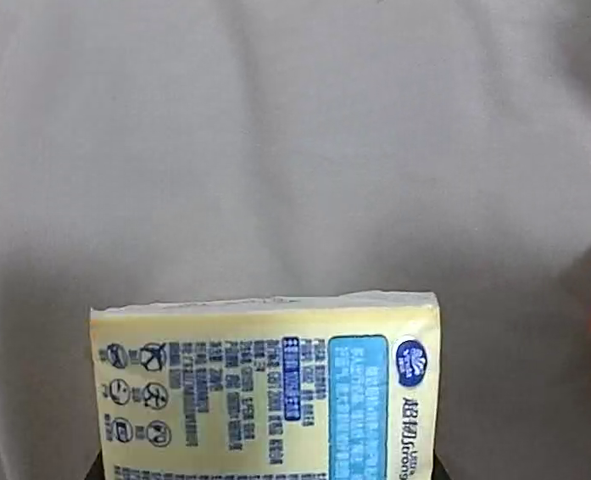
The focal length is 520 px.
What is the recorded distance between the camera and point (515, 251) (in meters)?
0.157

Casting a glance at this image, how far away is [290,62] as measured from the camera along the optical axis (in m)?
0.165

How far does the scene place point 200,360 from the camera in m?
0.083

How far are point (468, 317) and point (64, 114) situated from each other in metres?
0.147

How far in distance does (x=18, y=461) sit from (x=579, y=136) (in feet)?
0.730

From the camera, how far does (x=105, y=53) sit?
164 millimetres

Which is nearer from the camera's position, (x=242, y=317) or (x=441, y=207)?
(x=242, y=317)

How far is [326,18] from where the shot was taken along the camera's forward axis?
6.63 inches

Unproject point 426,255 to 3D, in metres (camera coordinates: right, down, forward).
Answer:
(0.040, 0.004, 0.156)

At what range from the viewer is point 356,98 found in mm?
163

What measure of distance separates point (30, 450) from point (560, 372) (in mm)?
175

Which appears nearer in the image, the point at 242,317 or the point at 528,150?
the point at 242,317

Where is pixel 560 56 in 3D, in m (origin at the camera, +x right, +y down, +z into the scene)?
(0.099, -0.072, 0.169)

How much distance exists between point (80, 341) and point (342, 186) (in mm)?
94

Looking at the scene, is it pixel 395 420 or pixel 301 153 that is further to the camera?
pixel 301 153

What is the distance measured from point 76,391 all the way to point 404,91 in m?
0.142

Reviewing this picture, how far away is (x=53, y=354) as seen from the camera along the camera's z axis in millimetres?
148

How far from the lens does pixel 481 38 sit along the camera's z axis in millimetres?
169

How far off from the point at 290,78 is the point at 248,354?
0.355ft

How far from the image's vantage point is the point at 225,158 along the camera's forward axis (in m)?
0.159

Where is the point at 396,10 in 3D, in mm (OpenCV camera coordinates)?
(36, -82, 170)
